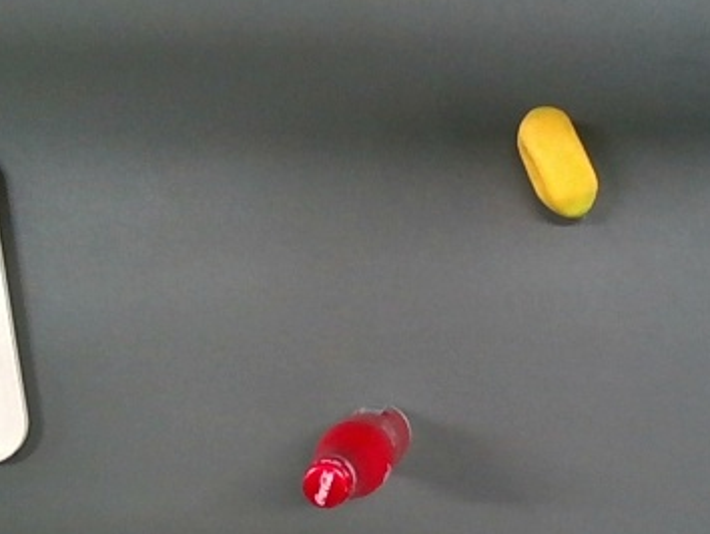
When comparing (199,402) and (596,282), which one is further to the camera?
(199,402)

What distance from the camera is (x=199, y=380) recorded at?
2.202ft

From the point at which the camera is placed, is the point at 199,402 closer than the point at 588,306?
No

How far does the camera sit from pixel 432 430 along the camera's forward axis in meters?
0.63

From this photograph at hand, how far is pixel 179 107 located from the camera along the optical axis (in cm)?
68.6

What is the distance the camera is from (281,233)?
2.177 ft

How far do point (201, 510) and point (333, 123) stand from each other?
338 millimetres

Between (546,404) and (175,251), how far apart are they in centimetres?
32.8

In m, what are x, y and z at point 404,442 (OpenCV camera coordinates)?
(0.038, 0.137, 0.612)

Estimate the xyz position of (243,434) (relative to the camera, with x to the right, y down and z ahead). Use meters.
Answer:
(-0.092, 0.139, 0.662)

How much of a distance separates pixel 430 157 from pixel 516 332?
0.510 feet

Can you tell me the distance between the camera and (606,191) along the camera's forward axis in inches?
24.12

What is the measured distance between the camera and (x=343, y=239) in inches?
25.72

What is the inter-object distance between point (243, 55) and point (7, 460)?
1.292 ft

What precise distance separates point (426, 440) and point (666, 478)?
0.636 feet

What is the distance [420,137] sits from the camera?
0.65 meters

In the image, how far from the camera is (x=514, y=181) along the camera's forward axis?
2.063 ft

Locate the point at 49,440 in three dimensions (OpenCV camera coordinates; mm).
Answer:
(-256, 148, 696)

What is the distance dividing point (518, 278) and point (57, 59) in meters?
0.42

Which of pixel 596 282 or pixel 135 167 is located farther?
pixel 135 167

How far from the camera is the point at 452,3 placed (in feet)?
2.12
